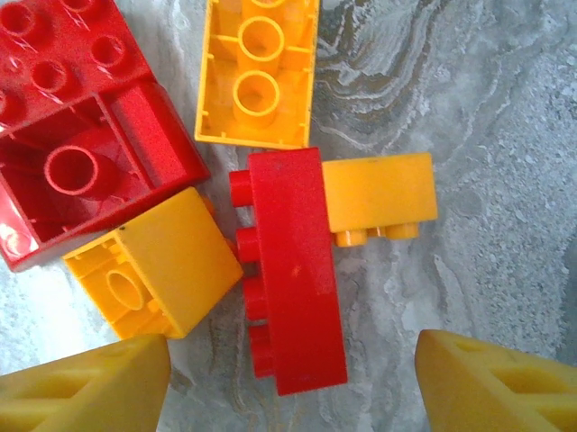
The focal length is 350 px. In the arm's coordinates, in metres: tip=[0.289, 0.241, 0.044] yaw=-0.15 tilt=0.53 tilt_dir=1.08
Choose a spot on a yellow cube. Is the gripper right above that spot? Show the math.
Yellow cube: pixel (158, 261)
Going straight down, the gripper lands at: (293, 349)
Error right in the image ≈ -0.033 m
Error up in the image ≈ 0.024 m
Image right, in the arm's axes = (cos(yaw), sin(yaw)) = (cos(-0.15), sin(-0.15)) = (0.989, -0.149)
Image up, in the arm's axes = (-sin(yaw), cos(yaw)) = (0.149, 0.989)
Move = error right × image right + error up × image up = -0.033 × (0.989, -0.149) + 0.024 × (0.149, 0.989) = (-0.029, 0.029) m
Target = tip + move = (0.289, 0.241) + (-0.029, 0.029) = (0.260, 0.270) m
Length of the move = √((-0.029)² + 0.029²) = 0.041 m
Lined up (within 0.02 m)? 0.041 ≥ 0.02, so no
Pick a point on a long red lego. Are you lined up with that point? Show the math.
Long red lego: pixel (293, 270)
Going straight down, the gripper lands at: (293, 349)
Error right in the image ≈ 0.000 m
Error up in the image ≈ 0.021 m
Image right, in the arm's axes = (cos(yaw), sin(yaw)) = (cos(-0.15), sin(-0.15)) = (0.989, -0.149)
Image up, in the arm's axes = (-sin(yaw), cos(yaw)) = (0.149, 0.989)
Move = error right × image right + error up × image up = 0.000 × (0.989, -0.149) + 0.021 × (0.149, 0.989) = (0.003, 0.021) m
Target = tip + move = (0.289, 0.241) + (0.003, 0.021) = (0.292, 0.262) m
Length of the move = √(0.003² + 0.021²) = 0.021 m
Lined up (within 0.02 m)? 0.021 ≥ 0.02, so no
